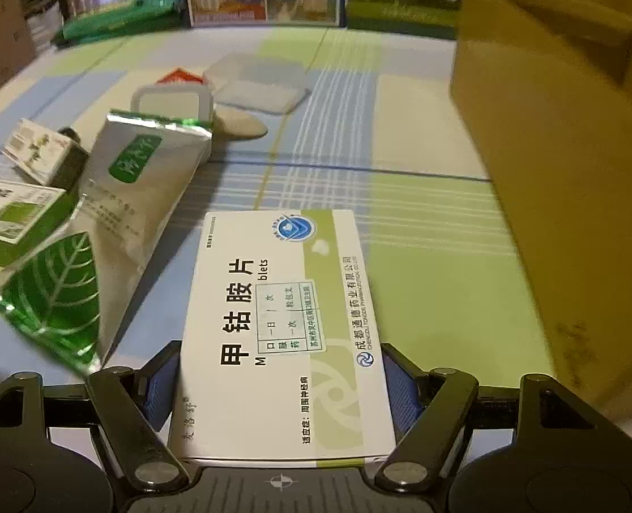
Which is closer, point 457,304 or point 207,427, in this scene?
point 207,427

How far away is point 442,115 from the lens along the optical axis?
1.206 ft

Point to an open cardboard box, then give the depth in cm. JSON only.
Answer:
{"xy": [593, 175], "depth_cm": 16.1}

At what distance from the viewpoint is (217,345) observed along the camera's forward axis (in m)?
0.13

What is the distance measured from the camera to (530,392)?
0.08 m

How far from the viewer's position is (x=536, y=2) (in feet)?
0.99

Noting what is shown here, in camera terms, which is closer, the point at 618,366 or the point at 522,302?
the point at 618,366

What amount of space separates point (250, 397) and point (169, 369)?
2.5 cm

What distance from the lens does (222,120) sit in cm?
32.8

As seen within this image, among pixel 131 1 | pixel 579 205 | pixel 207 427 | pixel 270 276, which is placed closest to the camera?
pixel 207 427

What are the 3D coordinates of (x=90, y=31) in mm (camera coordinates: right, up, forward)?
(-331, 339, 507)

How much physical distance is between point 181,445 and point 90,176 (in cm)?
17.5

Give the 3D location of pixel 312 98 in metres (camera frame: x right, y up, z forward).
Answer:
(-0.002, 0.147, 0.378)

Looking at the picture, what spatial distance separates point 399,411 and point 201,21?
585 mm

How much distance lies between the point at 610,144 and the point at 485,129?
16.4 cm

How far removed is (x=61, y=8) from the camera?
117.0cm

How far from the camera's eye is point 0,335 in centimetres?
19.7

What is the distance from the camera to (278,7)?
1.649 feet
